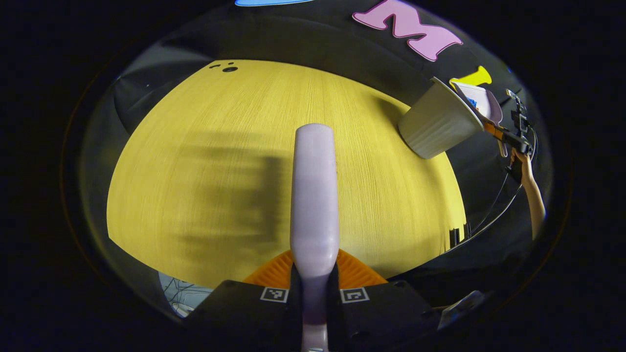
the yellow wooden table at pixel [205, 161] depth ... 8.2 inches
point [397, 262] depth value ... 9.3 inches
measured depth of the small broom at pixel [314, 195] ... 4.5 inches
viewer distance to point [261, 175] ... 9.0 inches
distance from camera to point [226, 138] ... 9.2 inches
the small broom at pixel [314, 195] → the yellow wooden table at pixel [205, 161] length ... 8.0 inches
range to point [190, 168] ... 7.6 inches
